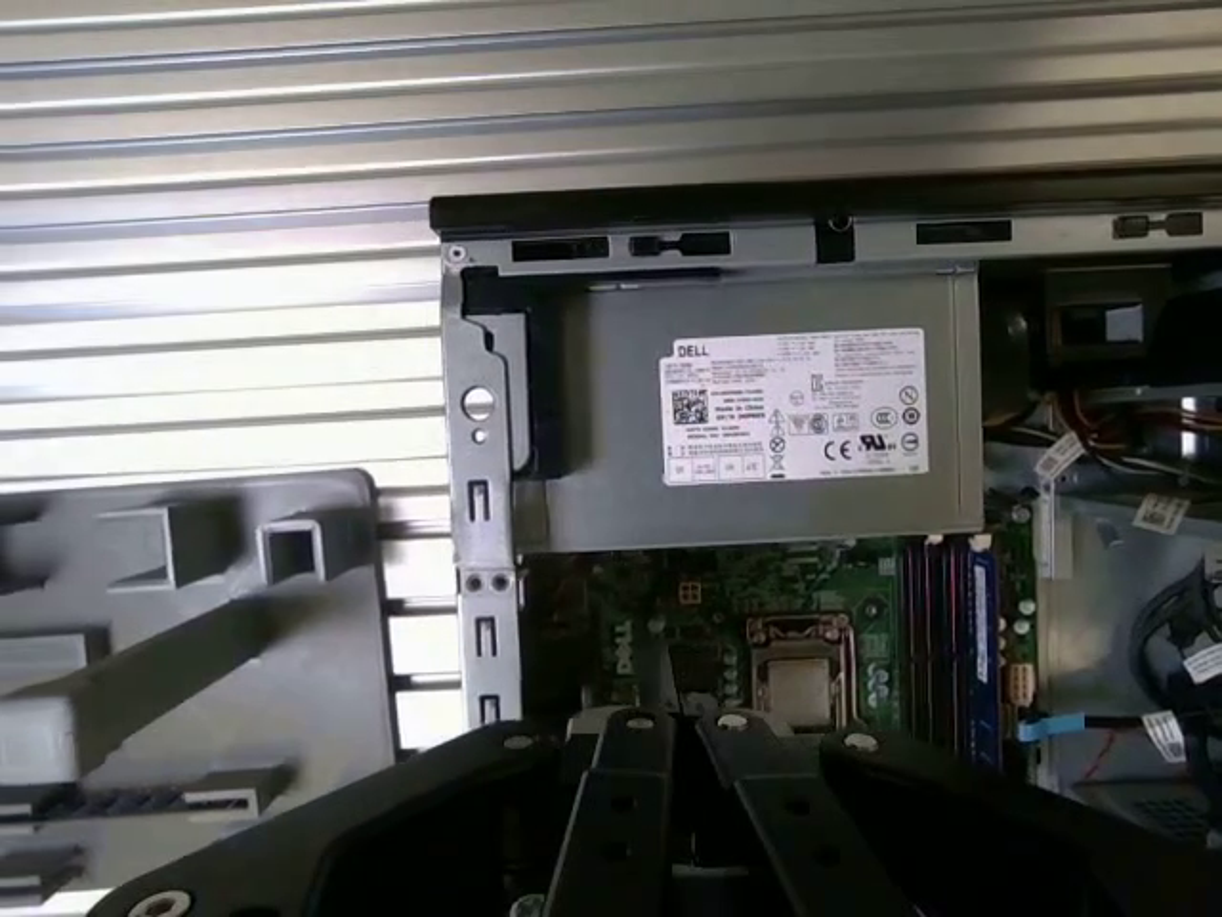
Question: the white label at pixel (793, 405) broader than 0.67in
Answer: yes

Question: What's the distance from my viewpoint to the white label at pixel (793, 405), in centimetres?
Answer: About 22.1cm.

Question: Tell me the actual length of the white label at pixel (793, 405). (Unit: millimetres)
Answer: About 77mm.

